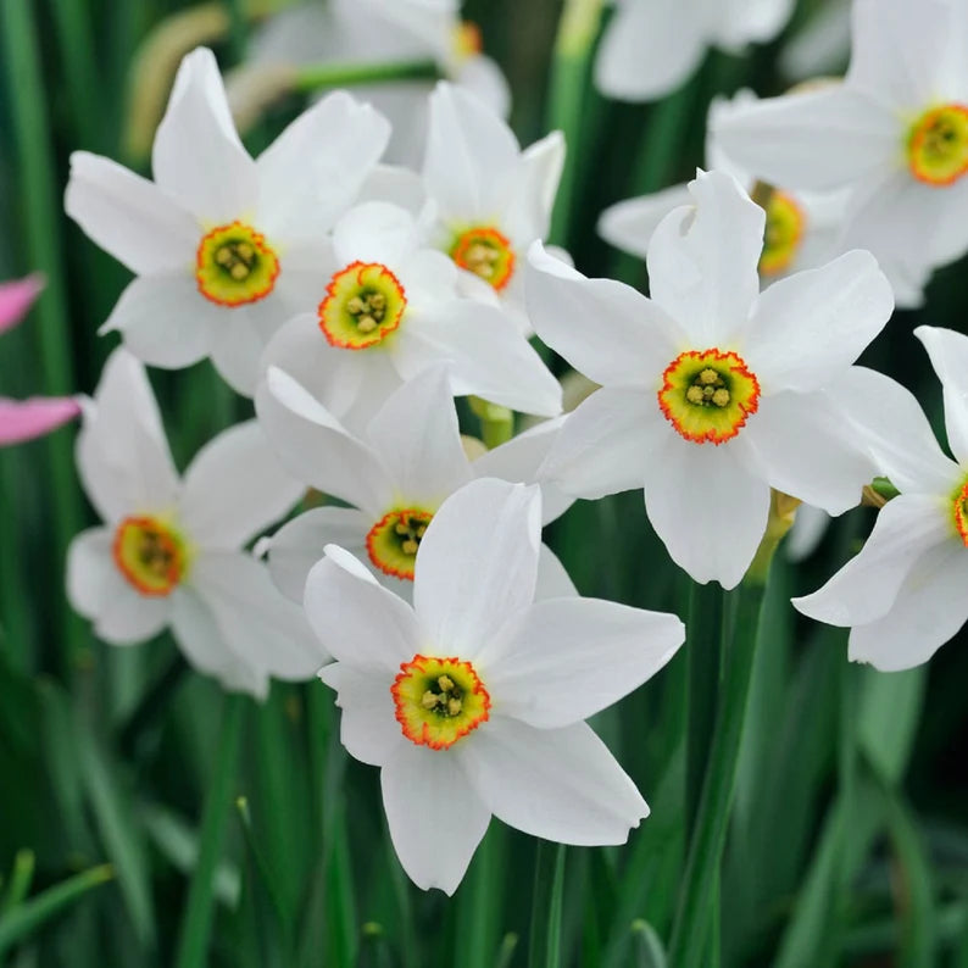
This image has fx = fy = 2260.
The white petal @ 574,657 appears at a camera distance of three hundred sixteen millimetres.
The narcissus flower @ 482,688 and the white daffodil flower @ 710,380 are fifty-four millimetres apart.
Looking through the camera, the flower stem @ 717,784 is about three hundred forty-three millimetres away.
Of the narcissus flower @ 482,688 and the point at 122,438, the shallower in depth is the narcissus flower @ 482,688.
In this image, the depth of the white daffodil flower @ 710,380 is roughly three hundred twenty-one millimetres.
